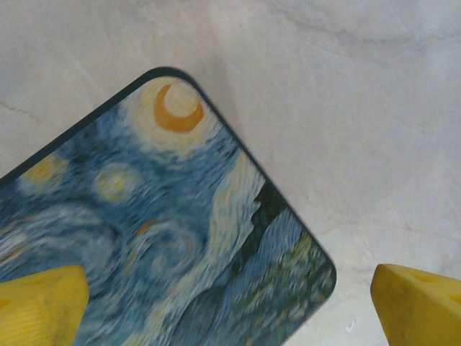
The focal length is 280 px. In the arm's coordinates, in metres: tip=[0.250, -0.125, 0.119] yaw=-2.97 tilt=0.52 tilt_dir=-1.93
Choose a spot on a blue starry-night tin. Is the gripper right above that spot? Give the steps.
Blue starry-night tin: at (180, 238)
Going straight down, the gripper lands at: (207, 254)
Offset right in the image ≈ -0.012 m
Offset up in the image ≈ 0.008 m
Image right, in the arm's axes = (cos(yaw), sin(yaw)) = (cos(-2.97), sin(-2.97)) = (-0.985, -0.171)
Image up, in the arm's axes = (-sin(yaw), cos(yaw)) = (0.171, -0.985)
Move = offset right × image right + offset up × image up = -0.012 × (-0.985, -0.171) + 0.008 × (0.171, -0.985) = (0.013, -0.006) m
New position = tip + move = (0.250, -0.125) + (0.013, -0.006) = (0.263, -0.131) m
Length of the move = √(0.013² + (-0.006)²) = 0.014 m
Lined up (within 0.02 m)? 0.014 < 0.02, so yes
